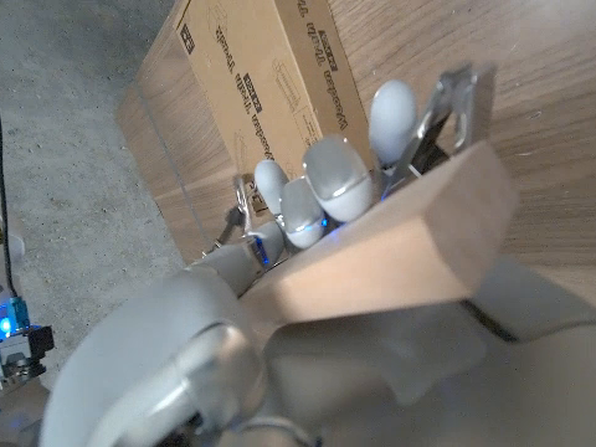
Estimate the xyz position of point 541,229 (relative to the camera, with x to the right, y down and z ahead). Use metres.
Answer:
(0.184, 0.004, 0.195)

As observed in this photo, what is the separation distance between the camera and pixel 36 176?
65.7cm

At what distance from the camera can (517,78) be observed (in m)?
0.18

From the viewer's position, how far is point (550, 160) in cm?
17.8

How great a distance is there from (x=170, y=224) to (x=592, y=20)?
84.6 centimetres

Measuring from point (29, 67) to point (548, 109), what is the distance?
936 mm

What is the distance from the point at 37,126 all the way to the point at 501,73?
0.87 meters

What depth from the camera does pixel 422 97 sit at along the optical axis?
0.728ft

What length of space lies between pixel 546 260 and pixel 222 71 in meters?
0.32

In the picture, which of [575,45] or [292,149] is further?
[292,149]

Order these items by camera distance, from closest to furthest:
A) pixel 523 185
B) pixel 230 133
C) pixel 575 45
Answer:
pixel 575 45, pixel 523 185, pixel 230 133

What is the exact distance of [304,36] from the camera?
223 millimetres

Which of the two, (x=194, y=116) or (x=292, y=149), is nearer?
(x=292, y=149)

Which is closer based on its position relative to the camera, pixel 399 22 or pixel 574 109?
pixel 574 109

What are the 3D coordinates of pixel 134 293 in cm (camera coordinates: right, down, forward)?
(-43.2, 17.3, 76.5)

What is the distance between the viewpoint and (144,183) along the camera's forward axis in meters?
0.80

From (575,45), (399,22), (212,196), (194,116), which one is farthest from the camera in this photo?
(212,196)

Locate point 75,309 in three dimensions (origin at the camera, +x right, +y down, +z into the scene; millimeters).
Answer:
(-523, 188, 685)

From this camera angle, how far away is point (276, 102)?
24.4 centimetres

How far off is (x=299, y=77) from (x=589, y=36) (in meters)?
0.18

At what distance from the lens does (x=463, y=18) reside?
18.5 centimetres

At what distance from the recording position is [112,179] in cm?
74.9

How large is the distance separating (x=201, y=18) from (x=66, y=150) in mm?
619
